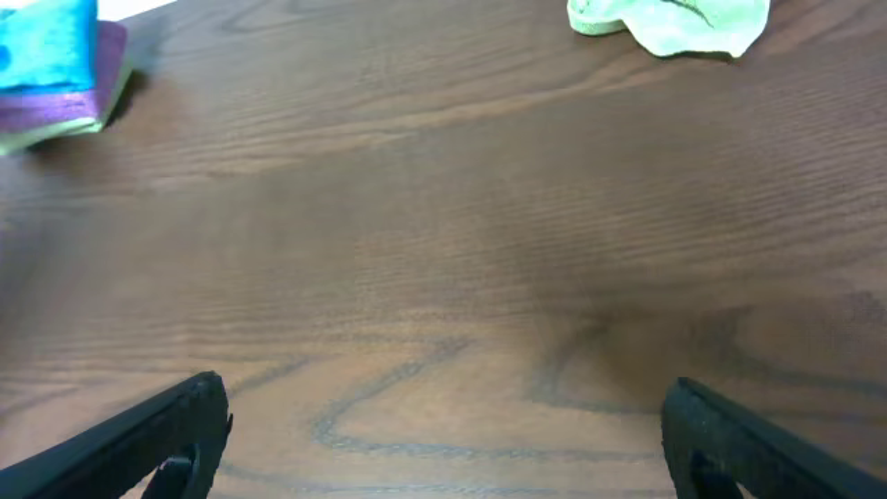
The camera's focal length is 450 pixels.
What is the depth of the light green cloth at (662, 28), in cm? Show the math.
Real size ≈ 13.1 cm
Edges: (573, 28), (762, 28)
Size in pixels = 762 - 573 = 189 px
Distance from the camera = focal length · real size / size in pixels = 450 · 13.1 / 189 = 31.2 cm
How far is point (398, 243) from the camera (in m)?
0.33
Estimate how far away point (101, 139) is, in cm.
49.5
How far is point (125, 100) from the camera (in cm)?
52.1
